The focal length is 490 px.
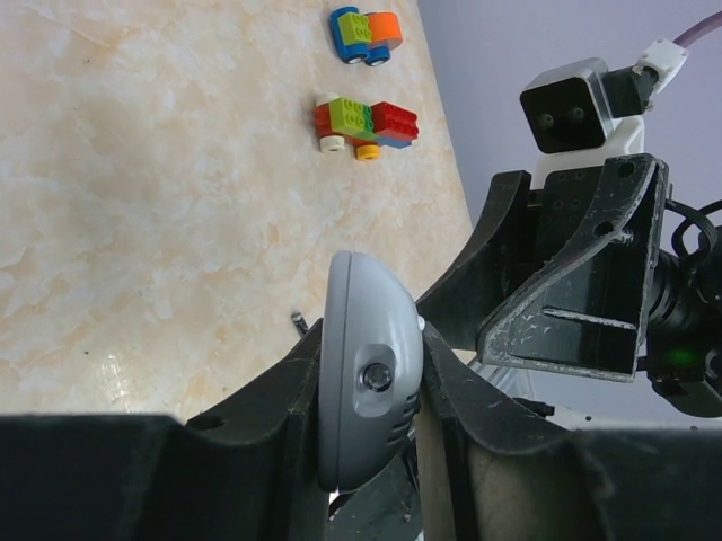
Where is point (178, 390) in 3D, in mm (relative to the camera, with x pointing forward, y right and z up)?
(385, -143, -94)

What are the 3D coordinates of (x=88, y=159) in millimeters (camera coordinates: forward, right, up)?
(354, -196, 80)

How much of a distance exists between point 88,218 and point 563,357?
323 mm

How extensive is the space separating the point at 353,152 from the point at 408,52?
243mm

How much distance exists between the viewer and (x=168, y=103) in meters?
0.408

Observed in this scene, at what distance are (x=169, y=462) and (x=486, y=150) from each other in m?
0.846

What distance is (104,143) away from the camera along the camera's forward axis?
0.364 meters

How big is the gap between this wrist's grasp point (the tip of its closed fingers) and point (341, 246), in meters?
0.409

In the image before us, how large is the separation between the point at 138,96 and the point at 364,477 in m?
0.384

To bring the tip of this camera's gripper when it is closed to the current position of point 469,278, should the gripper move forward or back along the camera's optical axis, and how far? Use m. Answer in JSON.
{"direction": "forward", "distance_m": 0.086}

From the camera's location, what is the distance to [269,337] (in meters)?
0.460

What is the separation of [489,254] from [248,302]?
0.872ft

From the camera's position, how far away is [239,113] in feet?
1.526

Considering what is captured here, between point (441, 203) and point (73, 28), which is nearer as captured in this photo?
point (73, 28)

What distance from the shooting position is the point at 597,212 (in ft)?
0.691

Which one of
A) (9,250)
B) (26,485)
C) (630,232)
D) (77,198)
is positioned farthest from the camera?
(77,198)

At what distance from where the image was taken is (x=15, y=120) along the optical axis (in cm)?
32.1

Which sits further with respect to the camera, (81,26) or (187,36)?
(187,36)

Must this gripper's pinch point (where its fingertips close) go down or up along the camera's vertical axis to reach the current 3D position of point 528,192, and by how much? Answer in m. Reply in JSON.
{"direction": "up", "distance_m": 0.062}

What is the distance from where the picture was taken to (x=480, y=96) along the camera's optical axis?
2.665 ft

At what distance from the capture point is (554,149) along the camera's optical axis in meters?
0.271

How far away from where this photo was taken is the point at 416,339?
10.5 centimetres

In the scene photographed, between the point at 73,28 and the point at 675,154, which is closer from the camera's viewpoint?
the point at 73,28

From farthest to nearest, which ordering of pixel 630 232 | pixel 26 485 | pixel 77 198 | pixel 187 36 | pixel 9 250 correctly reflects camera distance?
pixel 187 36 → pixel 77 198 → pixel 9 250 → pixel 630 232 → pixel 26 485

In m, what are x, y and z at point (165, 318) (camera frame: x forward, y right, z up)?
(0.384, -0.152, -0.037)

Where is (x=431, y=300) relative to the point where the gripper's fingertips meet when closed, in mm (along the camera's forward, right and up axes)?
(71, 28, 6)

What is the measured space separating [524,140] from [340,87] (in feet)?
1.165
